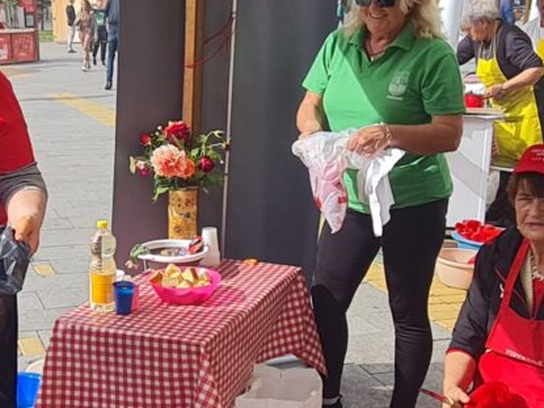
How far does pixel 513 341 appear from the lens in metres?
2.69

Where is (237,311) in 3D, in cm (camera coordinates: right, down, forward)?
(-12, 35, 279)

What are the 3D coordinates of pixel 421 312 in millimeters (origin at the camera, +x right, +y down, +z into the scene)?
(572, 431, 3507)

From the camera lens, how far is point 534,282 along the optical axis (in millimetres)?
2703

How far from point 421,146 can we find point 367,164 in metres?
0.21

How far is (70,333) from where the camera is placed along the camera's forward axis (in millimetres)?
2552

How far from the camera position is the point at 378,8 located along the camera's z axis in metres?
3.22

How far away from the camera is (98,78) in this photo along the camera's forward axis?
20212mm

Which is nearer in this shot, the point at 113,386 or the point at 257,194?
the point at 113,386

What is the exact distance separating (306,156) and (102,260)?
988 millimetres

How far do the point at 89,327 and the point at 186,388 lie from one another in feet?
1.15

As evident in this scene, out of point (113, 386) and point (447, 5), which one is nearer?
point (113, 386)

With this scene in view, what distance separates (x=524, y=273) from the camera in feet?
8.95

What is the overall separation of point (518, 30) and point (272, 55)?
3.69m

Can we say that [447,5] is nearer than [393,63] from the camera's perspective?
No

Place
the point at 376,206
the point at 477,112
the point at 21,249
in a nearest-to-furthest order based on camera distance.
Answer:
1. the point at 21,249
2. the point at 376,206
3. the point at 477,112

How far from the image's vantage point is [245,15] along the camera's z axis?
3876 millimetres

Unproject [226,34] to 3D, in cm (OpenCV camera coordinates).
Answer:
(-22, -77, 383)

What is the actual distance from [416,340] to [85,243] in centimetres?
355

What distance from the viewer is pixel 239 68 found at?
12.8ft

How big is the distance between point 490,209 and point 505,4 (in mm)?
14506

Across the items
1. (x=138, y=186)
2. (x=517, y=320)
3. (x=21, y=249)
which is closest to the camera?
(x=21, y=249)

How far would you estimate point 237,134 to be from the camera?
3.99m
